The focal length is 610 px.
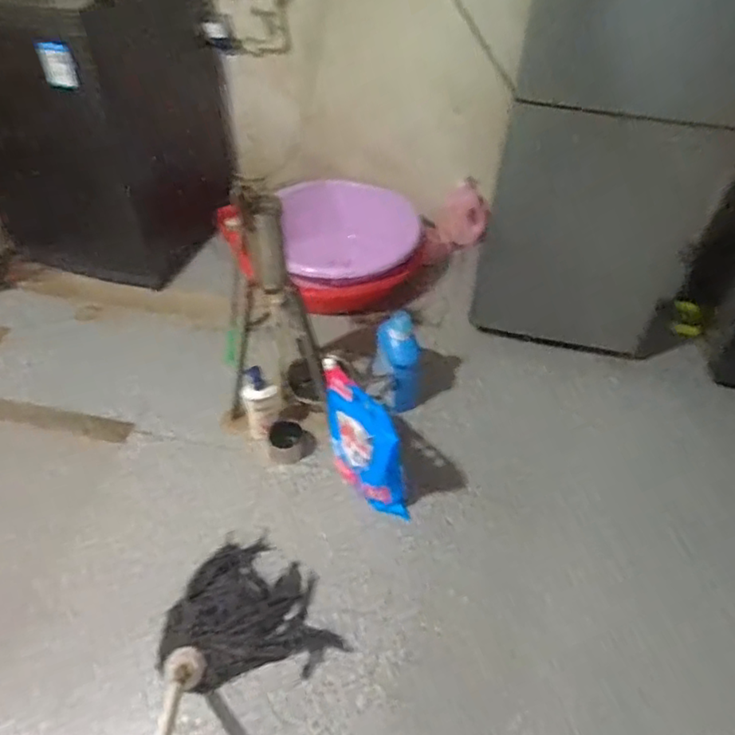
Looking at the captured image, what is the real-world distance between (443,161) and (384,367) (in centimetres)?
87.7

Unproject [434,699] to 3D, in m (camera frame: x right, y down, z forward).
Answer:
(0.141, 0.705, 1.300)

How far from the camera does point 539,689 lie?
1.30 m

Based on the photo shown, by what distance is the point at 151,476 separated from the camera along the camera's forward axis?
163.1cm

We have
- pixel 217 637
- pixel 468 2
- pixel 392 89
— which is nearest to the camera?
pixel 217 637

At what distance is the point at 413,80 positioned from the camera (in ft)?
6.54

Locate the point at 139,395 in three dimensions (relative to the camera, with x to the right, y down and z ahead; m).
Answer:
(-0.796, 0.099, 2.132)

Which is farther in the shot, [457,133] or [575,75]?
[457,133]

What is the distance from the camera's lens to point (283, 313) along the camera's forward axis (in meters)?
1.52

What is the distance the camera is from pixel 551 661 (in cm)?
133.2

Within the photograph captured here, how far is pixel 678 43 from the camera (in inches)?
61.32

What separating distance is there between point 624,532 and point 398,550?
0.56m

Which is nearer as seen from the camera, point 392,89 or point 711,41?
point 711,41

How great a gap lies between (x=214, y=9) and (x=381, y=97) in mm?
584

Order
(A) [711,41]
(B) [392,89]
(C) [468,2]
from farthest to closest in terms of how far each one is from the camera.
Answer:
(B) [392,89] → (C) [468,2] → (A) [711,41]

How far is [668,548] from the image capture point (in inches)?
58.10

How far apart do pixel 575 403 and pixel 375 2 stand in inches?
52.37

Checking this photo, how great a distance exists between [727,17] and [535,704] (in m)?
1.58

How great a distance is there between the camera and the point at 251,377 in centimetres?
160.3

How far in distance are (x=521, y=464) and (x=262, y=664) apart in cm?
81.9

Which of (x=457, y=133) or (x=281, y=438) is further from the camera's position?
(x=457, y=133)

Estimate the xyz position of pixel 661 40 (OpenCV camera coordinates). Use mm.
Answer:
(765, -852, 1593)

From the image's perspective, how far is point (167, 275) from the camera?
2.19 metres
